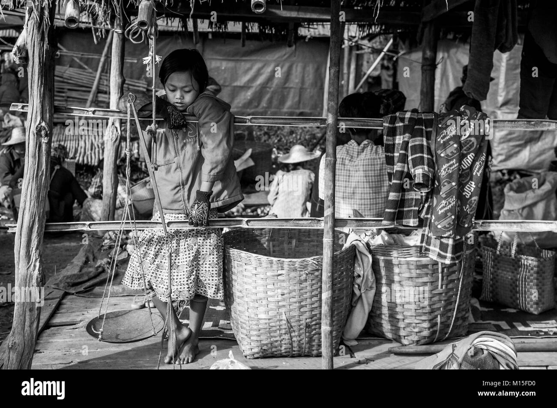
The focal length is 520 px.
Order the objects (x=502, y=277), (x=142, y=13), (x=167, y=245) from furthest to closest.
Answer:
(x=502, y=277) > (x=167, y=245) > (x=142, y=13)

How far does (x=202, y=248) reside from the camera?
10.6ft

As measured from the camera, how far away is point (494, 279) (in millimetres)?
4371

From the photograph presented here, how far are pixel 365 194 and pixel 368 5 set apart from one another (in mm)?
2131

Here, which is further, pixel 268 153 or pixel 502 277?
pixel 268 153

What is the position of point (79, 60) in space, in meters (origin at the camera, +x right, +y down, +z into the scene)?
(-3.27, -2.37, 8.49)

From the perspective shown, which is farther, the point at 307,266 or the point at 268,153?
the point at 268,153

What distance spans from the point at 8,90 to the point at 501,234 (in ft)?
24.9

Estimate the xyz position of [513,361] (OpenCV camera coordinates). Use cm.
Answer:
(120, 80, 263)

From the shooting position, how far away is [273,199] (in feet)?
21.9

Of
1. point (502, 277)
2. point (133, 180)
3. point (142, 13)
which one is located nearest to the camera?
point (142, 13)

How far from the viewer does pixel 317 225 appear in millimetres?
3135

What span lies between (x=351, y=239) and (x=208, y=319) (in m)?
1.29

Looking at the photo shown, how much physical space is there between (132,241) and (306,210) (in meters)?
2.08

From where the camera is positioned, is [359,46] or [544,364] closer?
[544,364]

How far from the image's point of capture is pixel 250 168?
8383 mm

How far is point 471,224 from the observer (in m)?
3.22

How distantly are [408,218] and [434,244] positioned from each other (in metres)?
0.24

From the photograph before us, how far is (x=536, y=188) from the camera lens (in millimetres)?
6297

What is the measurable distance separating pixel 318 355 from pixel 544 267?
2.08m

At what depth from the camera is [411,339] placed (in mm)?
3494

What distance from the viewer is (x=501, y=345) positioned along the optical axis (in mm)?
2650

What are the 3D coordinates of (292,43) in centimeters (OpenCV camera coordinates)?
(17, -190, 614)
